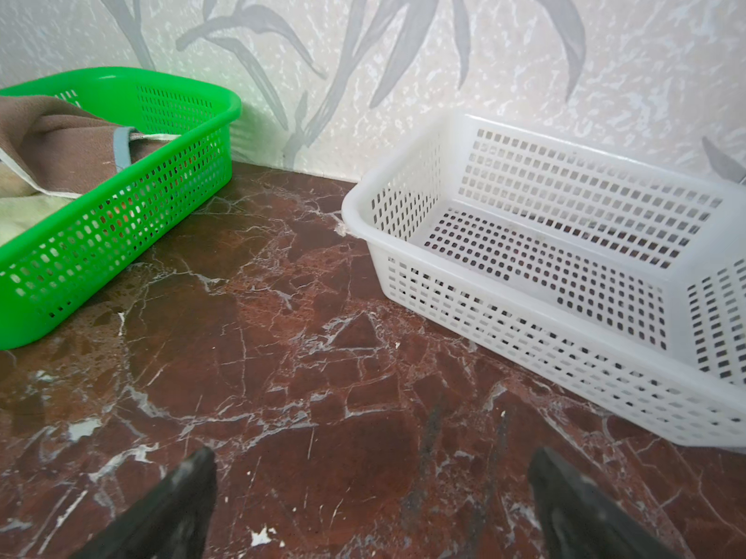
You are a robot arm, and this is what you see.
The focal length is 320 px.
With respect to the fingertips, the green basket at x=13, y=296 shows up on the left side of the frame.
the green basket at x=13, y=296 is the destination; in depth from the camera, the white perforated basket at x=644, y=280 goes closer
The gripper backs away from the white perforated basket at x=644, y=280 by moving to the left.
